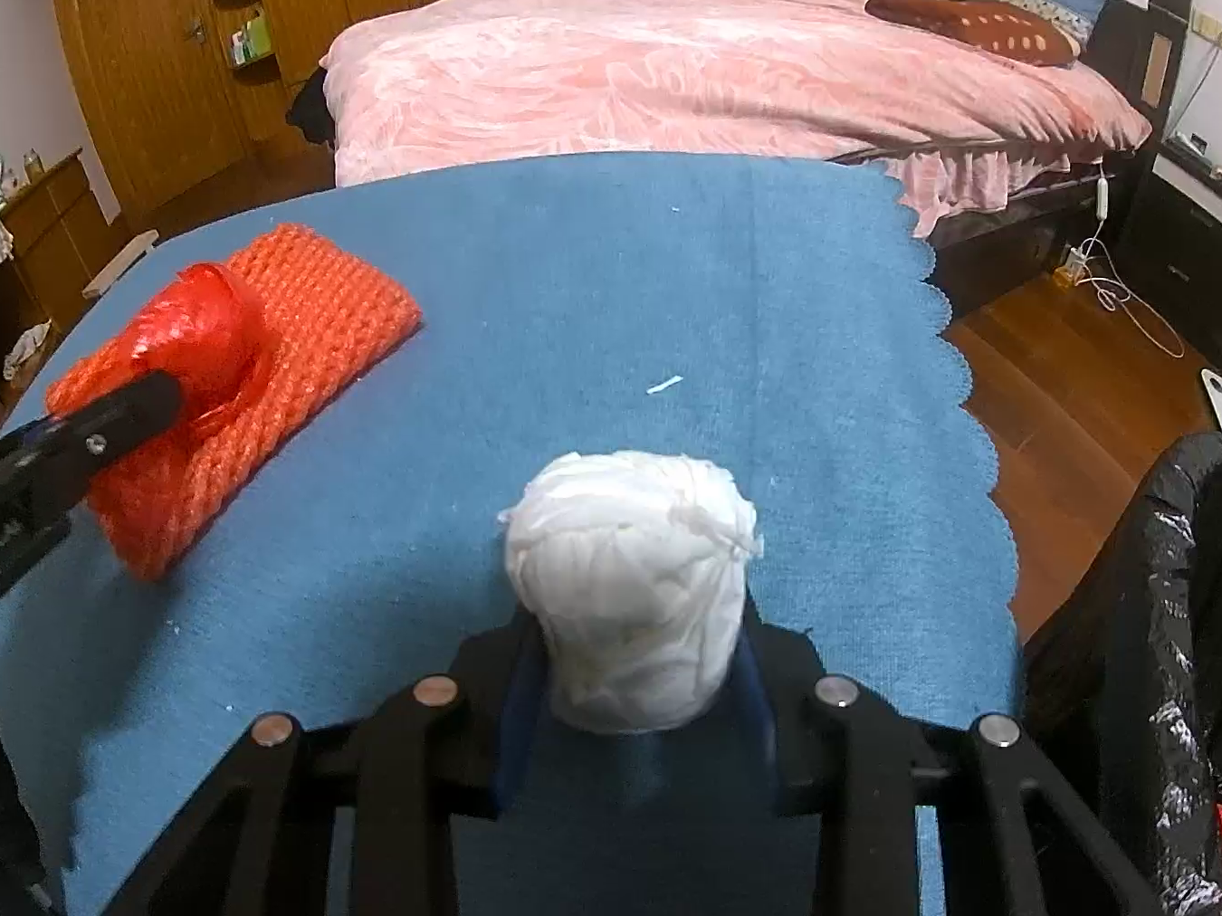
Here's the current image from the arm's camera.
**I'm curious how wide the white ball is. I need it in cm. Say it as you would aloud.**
Four centimetres

